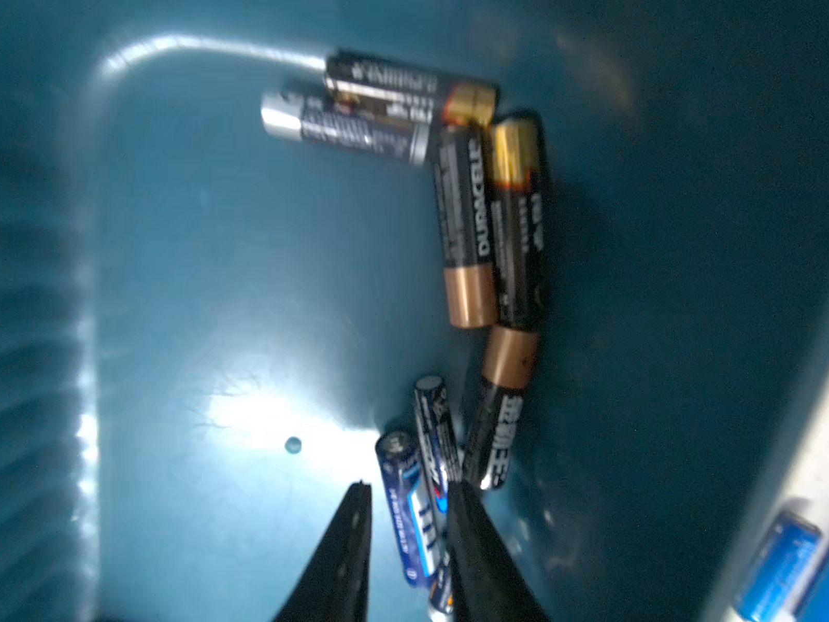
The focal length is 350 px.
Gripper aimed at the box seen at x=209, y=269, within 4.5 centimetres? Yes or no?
no
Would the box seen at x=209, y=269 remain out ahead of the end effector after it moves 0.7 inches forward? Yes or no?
yes
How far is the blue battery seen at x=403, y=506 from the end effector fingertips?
1.3 centimetres
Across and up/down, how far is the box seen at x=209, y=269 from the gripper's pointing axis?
left: 5.5 centimetres, up: 5.1 centimetres
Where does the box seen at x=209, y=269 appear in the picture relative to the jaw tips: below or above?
above
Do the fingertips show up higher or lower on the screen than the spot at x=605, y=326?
lower
